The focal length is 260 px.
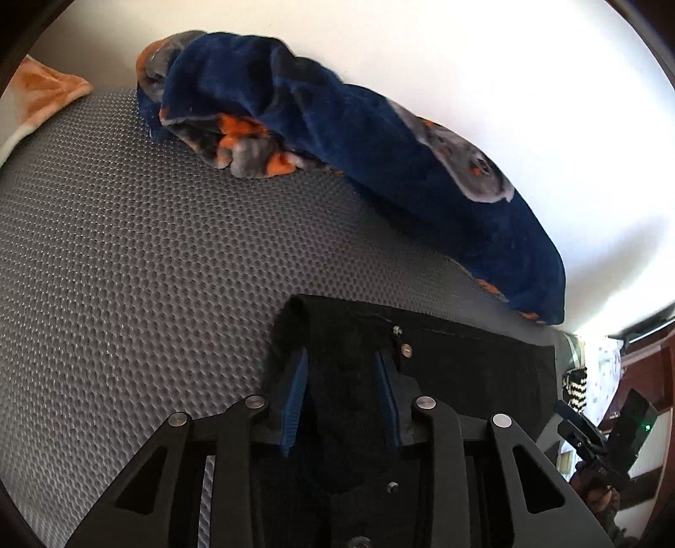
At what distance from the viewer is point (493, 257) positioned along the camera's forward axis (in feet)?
0.76

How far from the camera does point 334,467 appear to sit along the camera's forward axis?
112mm

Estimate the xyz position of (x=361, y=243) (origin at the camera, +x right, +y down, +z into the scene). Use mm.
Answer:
(18, -33, 195)

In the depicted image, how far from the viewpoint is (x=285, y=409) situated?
7.6 centimetres

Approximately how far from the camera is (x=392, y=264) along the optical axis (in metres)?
0.21

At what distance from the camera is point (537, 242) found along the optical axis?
0.23 meters

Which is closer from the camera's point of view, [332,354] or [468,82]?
[332,354]

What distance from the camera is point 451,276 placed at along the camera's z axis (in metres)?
0.25

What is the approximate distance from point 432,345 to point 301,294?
0.12 metres

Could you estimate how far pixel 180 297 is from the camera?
11.2cm

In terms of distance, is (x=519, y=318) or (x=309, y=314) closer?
(x=309, y=314)

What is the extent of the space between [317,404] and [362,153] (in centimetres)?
15.9

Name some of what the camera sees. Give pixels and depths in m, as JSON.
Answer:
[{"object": "pants", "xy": [464, 371], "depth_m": 0.215}, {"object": "grey textured mattress", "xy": [127, 253], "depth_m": 0.100}]

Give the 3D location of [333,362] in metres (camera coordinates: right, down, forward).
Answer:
(-0.003, 0.041, 0.137)

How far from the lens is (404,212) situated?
0.729 feet

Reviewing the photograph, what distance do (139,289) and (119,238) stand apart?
0.102 feet

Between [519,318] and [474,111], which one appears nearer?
[474,111]

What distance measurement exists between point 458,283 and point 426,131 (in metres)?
0.16
